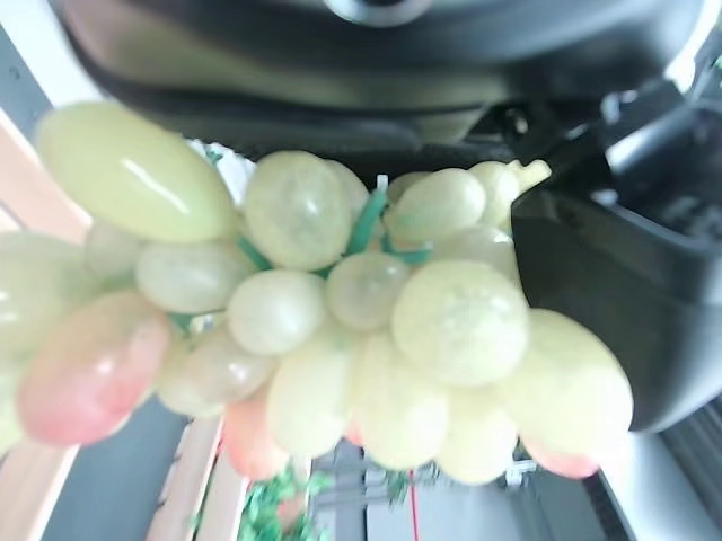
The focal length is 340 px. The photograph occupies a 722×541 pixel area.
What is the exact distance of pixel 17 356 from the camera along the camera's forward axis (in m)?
0.070

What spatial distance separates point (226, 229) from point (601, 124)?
7.9 cm

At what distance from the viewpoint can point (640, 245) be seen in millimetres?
63

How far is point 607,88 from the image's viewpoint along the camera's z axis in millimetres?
60

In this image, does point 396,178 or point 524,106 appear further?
point 396,178

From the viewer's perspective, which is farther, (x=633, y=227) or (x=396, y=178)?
(x=396, y=178)

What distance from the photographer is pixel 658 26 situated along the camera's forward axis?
5.1 cm

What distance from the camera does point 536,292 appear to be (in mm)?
79

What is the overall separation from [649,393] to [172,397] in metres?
0.107

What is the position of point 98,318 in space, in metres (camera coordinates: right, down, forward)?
(-0.062, 0.008, 0.076)

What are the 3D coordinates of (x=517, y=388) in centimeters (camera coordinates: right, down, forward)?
(2.9, 2.2, 7.2)

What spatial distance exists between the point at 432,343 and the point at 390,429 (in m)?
0.023

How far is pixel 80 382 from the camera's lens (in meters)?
0.071

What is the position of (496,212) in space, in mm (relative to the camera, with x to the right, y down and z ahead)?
(30, -17, 86)

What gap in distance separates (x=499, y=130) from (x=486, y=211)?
0.025 meters

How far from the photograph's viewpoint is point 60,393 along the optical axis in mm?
69

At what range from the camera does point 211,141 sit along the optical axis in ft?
0.211

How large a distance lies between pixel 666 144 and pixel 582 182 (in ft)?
0.051

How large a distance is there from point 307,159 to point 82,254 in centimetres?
5.9

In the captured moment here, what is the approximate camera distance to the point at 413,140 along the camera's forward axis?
0.065 meters
